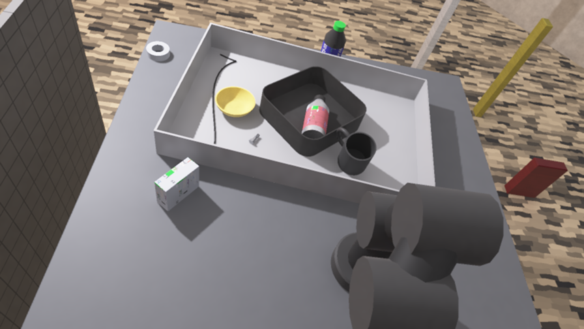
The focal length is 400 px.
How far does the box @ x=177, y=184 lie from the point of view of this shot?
About 29.9 inches.

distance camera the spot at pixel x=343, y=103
The camera is 41.7 inches from the spot at pixel x=343, y=103.

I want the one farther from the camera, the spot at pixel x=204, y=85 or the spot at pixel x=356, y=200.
The spot at pixel x=204, y=85 is the farther one.

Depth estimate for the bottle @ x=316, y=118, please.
Looks like 37.1 inches.

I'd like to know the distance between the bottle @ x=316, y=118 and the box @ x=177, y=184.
Approximately 14.1 inches.

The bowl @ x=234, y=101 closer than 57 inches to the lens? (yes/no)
yes

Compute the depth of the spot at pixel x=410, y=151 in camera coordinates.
Approximately 40.1 inches.

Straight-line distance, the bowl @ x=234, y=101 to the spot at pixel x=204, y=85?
Best guess: 3.7 inches.

